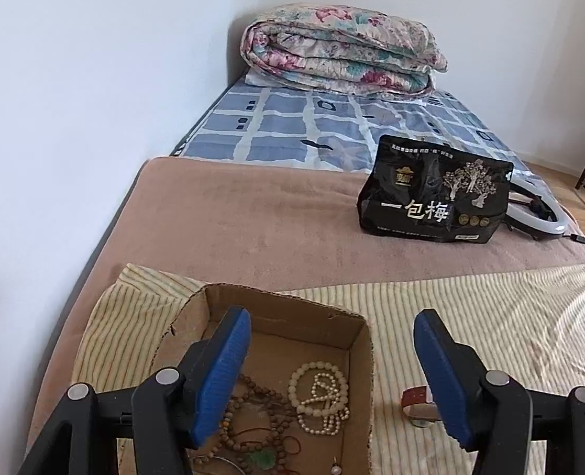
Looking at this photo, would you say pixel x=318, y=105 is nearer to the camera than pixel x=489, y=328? no
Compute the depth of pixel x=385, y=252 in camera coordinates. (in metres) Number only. 0.45
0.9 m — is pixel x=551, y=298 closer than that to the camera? yes
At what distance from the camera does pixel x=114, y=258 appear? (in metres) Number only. 0.39
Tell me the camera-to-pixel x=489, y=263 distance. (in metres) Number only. 0.45
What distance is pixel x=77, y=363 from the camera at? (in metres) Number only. 0.27
